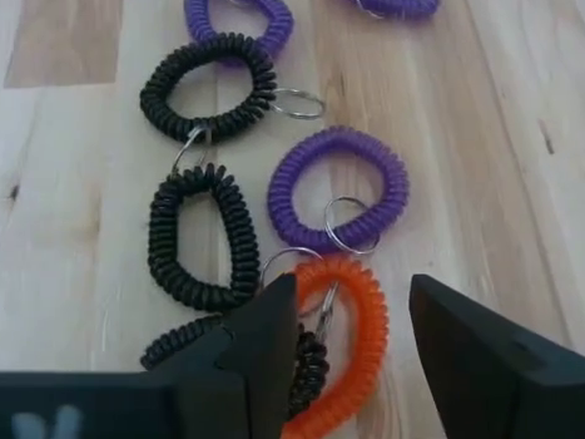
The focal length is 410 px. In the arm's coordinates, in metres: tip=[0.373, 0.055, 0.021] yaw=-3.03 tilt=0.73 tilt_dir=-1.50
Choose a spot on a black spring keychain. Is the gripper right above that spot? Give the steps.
Black spring keychain: pixel (209, 297)
Where the gripper would land: (341, 309)
Offset right in the image ≈ -0.045 m
Offset up in the image ≈ 0.003 m
Image right, in the arm's axes = (cos(yaw), sin(yaw)) = (cos(-3.03), sin(-3.03)) = (-0.994, -0.111)
Image up, in the arm's axes = (-sin(yaw), cos(yaw)) = (0.111, -0.994)
Move = offset right × image right + offset up × image up = -0.045 × (-0.994, -0.111) + 0.003 × (0.111, -0.994) = (0.045, 0.002) m
New position = tip + move = (0.373, 0.055) + (0.045, 0.002) = (0.418, 0.057) m
Distance to move = √(0.045² + 0.002²) = 0.045 m
Lined up (within 0.02 m)? 0.045 ≥ 0.02, so no
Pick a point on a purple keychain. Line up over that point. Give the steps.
Purple keychain: pixel (355, 233)
Where the gripper would land: (341, 309)
Offset right in the image ≈ 0.005 m
Offset up in the image ≈ 0.027 m
Image right, in the arm's axes = (cos(yaw), sin(yaw)) = (cos(-3.03), sin(-3.03)) = (-0.994, -0.111)
Image up, in the arm's axes = (-sin(yaw), cos(yaw)) = (0.111, -0.994)
Move = offset right × image right + offset up × image up = 0.005 × (-0.994, -0.111) + 0.027 × (0.111, -0.994) = (-0.002, -0.027) m
New position = tip + move = (0.373, 0.055) + (-0.002, -0.027) = (0.371, 0.028) m
Distance to move = √((-0.002)² + (-0.027)²) = 0.027 m
Lined up to begin with (within 0.02 m)? 0.027 ≥ 0.02, so no
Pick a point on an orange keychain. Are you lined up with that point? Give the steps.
Orange keychain: pixel (318, 272)
Where the gripper would land: (341, 309)
Offset right in the image ≈ -0.008 m
Offset up in the image ≈ 0.012 m
Image right, in the arm's axes = (cos(yaw), sin(yaw)) = (cos(-3.03), sin(-3.03)) = (-0.994, -0.111)
Image up, in the arm's axes = (-sin(yaw), cos(yaw)) = (0.111, -0.994)
Move = offset right × image right + offset up × image up = -0.008 × (-0.994, -0.111) + 0.012 × (0.111, -0.994) = (0.009, -0.011) m
New position = tip + move = (0.373, 0.055) + (0.009, -0.011) = (0.382, 0.044) m
Distance to move = √(0.009² + (-0.011)²) = 0.014 m
Lined up (within 0.02 m)? 0.014 < 0.02, so yes
